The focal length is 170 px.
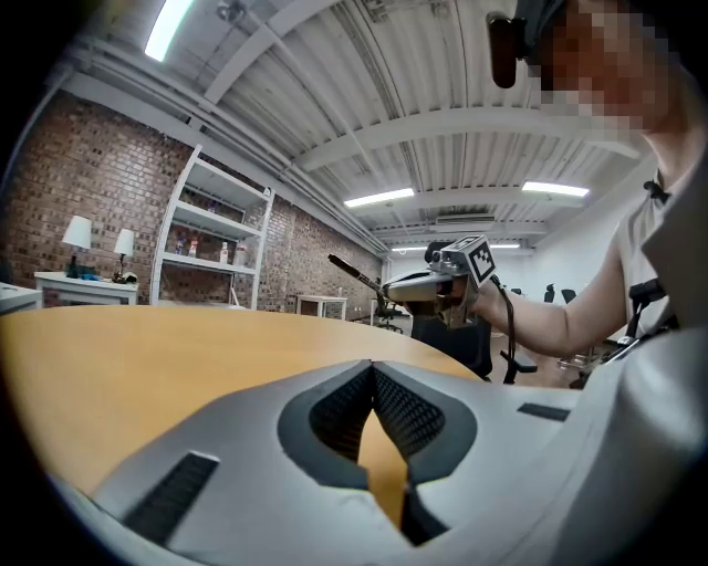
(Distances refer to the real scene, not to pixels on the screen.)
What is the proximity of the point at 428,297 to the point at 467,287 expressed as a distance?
61 mm

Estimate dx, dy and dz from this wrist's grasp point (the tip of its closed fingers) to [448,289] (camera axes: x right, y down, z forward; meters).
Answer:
(0.123, -0.037, 0.134)

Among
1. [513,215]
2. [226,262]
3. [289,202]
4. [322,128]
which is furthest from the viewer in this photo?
[513,215]

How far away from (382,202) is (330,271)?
180.8 centimetres

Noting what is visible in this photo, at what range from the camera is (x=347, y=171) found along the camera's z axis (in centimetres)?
256.2

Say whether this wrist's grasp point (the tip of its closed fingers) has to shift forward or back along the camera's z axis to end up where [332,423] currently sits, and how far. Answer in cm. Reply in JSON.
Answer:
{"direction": "back", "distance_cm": 4.4}

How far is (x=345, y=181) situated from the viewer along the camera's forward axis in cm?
285.2

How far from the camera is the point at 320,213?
128.67 inches

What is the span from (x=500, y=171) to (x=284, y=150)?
348.4 cm

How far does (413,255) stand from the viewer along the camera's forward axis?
15.562 ft

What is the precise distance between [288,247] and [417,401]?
2923 mm

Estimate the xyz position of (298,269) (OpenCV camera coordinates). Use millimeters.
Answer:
(-1151, -161, 2814)

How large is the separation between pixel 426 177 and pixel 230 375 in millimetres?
3378

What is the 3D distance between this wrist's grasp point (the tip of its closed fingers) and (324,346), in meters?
0.27

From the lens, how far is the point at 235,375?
0.17 m

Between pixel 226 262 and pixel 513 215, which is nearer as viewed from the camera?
pixel 226 262

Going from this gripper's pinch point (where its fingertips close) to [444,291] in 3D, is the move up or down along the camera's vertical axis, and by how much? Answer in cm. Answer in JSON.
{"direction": "up", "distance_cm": 3.3}

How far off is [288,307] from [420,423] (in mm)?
2892

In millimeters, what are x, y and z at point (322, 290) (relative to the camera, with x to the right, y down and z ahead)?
(-855, 245, 3389)

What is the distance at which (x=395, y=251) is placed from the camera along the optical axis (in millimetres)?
4971

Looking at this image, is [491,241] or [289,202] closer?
[289,202]

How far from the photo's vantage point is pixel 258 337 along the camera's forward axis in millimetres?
340

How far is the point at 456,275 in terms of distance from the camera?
232 millimetres

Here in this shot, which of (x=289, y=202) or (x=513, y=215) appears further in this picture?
(x=513, y=215)

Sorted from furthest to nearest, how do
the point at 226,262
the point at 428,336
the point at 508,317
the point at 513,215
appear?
1. the point at 513,215
2. the point at 226,262
3. the point at 428,336
4. the point at 508,317

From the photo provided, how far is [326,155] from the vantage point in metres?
1.94

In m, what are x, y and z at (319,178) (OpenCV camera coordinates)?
(-0.802, -1.791, 2.688)
